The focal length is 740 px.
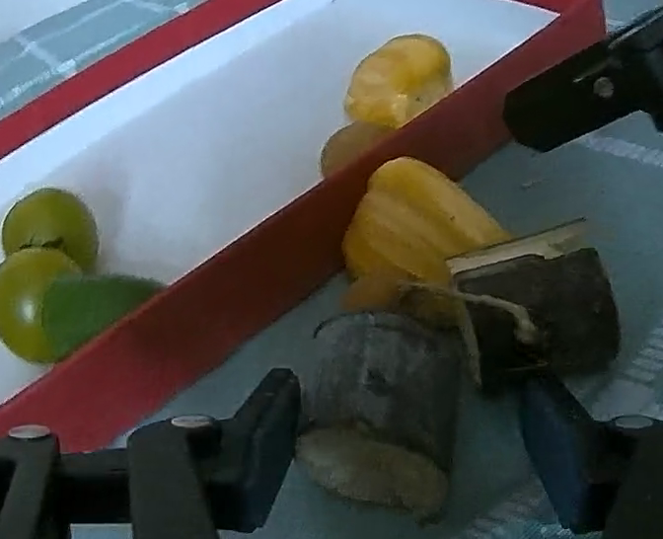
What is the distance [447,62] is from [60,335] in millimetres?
175

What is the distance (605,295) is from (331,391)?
0.200 feet

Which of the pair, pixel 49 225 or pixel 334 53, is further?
pixel 334 53

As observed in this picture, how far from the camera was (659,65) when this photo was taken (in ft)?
0.43

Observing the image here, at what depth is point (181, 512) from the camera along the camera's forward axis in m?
0.08

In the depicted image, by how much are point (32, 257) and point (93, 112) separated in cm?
15.3

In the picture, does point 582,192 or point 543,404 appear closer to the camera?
point 543,404

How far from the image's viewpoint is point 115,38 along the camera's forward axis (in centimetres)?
47.7

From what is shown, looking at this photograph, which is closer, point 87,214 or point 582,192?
point 582,192

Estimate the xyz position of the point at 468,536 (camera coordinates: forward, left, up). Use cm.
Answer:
(14.8, -2.8, -5.7)

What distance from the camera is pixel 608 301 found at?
5.87 inches

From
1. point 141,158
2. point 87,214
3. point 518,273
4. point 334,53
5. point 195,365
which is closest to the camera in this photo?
point 518,273

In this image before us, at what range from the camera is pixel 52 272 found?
21.3cm

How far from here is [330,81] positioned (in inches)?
13.07

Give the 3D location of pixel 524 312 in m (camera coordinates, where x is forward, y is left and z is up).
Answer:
(0.151, -0.040, -0.009)

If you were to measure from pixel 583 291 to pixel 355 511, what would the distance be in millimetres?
71

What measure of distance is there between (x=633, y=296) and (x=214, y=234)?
145 mm

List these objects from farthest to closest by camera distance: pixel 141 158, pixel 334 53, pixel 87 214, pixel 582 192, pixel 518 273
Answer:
pixel 334 53 → pixel 141 158 → pixel 87 214 → pixel 582 192 → pixel 518 273

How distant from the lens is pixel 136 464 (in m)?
0.09

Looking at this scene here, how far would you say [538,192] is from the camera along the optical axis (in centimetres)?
23.4

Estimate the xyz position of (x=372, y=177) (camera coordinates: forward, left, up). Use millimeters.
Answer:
(210, -12, 26)

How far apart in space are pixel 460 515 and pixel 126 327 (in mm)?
93

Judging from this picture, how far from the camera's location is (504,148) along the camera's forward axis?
0.843 feet
